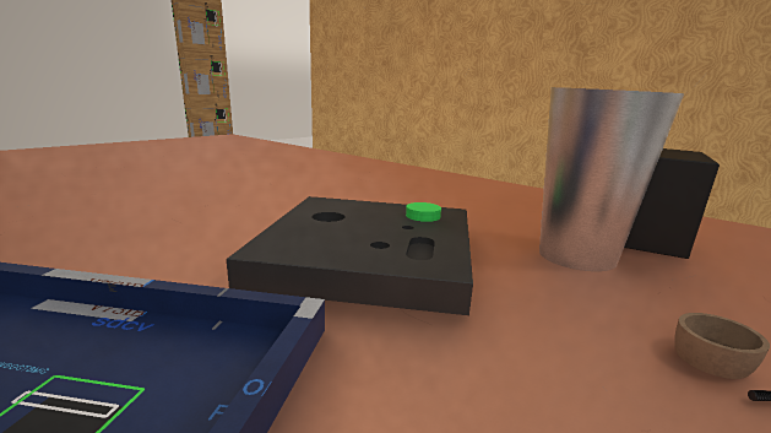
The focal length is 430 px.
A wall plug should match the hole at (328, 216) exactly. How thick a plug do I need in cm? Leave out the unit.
2
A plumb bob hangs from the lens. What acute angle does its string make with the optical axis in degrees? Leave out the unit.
73
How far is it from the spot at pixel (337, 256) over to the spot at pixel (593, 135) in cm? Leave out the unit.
16
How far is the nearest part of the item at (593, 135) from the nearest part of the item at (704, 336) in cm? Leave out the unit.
7
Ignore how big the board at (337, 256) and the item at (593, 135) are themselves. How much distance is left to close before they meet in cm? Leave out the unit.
5
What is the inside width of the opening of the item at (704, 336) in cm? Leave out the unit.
3
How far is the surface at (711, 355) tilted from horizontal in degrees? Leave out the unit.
85
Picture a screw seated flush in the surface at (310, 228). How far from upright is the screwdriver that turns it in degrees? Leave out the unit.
0
